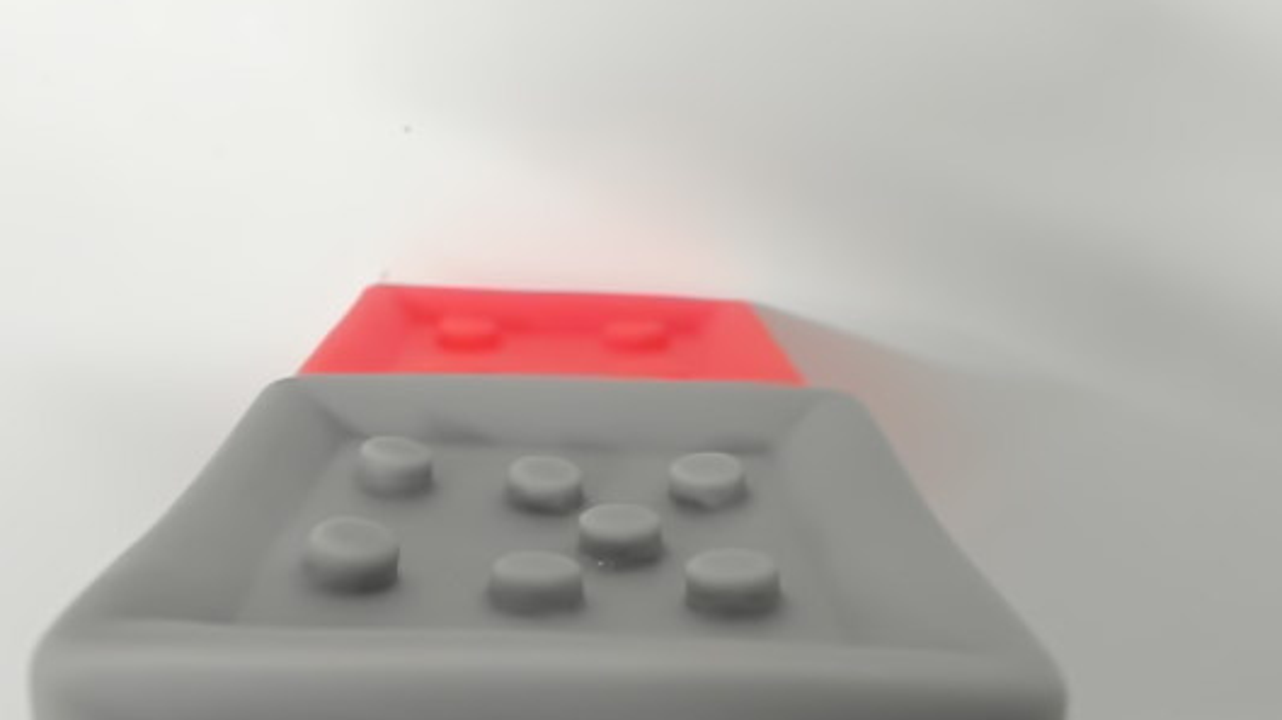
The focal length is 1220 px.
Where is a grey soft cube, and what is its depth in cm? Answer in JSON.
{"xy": [493, 684], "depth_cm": 6.8}
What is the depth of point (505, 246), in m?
0.166
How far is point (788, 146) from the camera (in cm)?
16.2
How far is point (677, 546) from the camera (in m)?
0.085
